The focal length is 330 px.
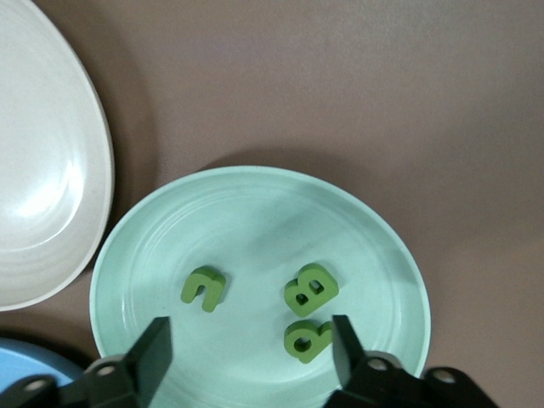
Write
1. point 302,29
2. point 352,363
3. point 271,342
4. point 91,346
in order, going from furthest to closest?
point 91,346 > point 271,342 > point 302,29 > point 352,363

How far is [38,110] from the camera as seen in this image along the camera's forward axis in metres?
0.191

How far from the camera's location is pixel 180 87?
0.184 meters

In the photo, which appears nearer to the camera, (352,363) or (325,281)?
(352,363)

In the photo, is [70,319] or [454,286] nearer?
[454,286]

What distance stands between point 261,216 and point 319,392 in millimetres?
128

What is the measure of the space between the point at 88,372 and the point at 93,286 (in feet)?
0.330

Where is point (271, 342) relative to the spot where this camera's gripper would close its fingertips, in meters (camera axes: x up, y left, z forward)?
(-0.032, -0.009, 0.056)

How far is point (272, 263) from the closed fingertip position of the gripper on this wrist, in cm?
4.8

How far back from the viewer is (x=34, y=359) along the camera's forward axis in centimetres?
22.2

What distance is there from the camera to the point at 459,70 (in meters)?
0.169

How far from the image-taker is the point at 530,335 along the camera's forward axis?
0.207m

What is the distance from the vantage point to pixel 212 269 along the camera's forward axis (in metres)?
0.210

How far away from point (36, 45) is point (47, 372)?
21.3 cm

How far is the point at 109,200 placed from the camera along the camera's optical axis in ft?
0.598

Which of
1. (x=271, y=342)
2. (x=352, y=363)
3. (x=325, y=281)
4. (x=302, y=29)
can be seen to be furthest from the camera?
(x=271, y=342)

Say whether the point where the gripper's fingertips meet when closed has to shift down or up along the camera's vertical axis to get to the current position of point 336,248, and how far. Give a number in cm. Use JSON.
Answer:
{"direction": "up", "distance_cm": 3.4}

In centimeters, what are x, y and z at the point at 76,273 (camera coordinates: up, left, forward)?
(-4.1, 12.0, 19.8)

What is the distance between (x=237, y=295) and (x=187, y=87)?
13.0 centimetres

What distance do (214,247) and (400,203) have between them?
11.5cm

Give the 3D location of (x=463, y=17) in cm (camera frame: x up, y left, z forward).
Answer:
(9.3, -9.4, 16.2)

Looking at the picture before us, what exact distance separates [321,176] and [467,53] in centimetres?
9.7

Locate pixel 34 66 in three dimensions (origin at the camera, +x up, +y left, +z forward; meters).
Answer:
(0.078, 0.134, 0.182)

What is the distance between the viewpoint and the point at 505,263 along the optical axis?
7.70 inches

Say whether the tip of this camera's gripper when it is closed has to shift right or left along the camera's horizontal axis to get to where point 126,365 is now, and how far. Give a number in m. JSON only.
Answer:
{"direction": "left", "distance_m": 0.040}

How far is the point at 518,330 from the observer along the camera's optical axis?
0.207 meters

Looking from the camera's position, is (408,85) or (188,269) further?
(188,269)
